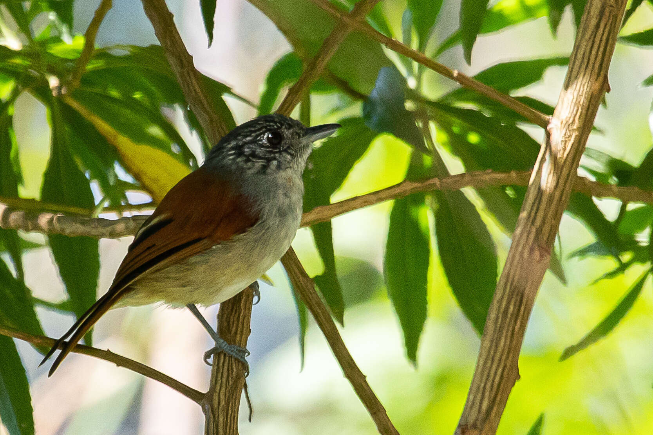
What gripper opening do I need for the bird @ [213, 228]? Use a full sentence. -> Edge to edge, the bird @ [213, 228] spans 1.6 in.
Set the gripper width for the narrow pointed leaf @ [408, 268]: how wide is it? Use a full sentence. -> Width-wise, the narrow pointed leaf @ [408, 268] comes in at 0.7 in.
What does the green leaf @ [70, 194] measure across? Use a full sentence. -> The true width of the green leaf @ [70, 194] is 0.8 in.
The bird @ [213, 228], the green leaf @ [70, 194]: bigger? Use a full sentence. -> For the bird @ [213, 228] versus the green leaf @ [70, 194], the larger object is the bird.
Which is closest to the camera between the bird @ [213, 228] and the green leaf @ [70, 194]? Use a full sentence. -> Comparing how far the bird @ [213, 228] and the green leaf @ [70, 194] are from the camera, the nearer is the bird.
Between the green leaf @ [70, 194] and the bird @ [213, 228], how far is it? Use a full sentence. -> Measured in 3D, the distance from the bird @ [213, 228] to the green leaf @ [70, 194] is 3.1 in.
